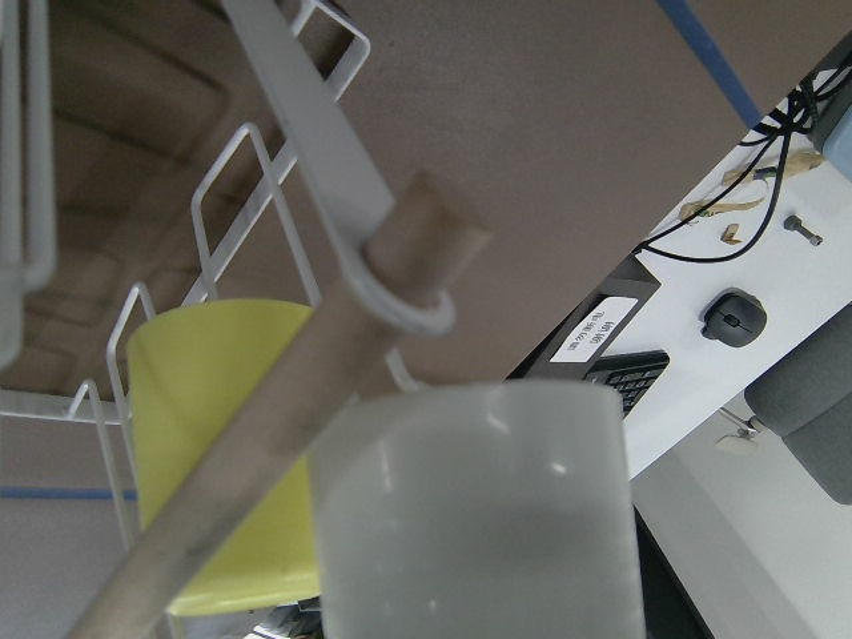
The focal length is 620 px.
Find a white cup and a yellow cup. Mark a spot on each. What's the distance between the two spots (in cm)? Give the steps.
White cup: pixel (474, 511), depth ~ 10.1 cm
Yellow cup: pixel (200, 358), depth ~ 17.9 cm
Gap in the image plane ~ 7.7 cm
Depth gap = 17.9 - 10.1 = 7.8 cm
Distance = sqrt(gap in the image plane**2 + depth gap**2) = sqrt(7.7**2 + 7.8**2) = 11.0 cm
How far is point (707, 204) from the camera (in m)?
0.59
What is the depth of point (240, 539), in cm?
16.6
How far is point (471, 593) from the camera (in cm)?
10.1
